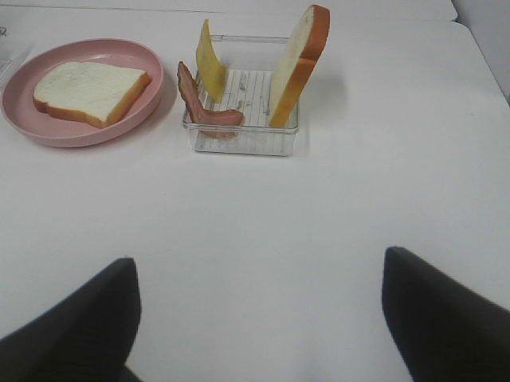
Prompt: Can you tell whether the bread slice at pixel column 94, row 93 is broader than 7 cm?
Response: Yes.

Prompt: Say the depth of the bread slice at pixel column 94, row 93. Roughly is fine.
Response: 0.52 m.

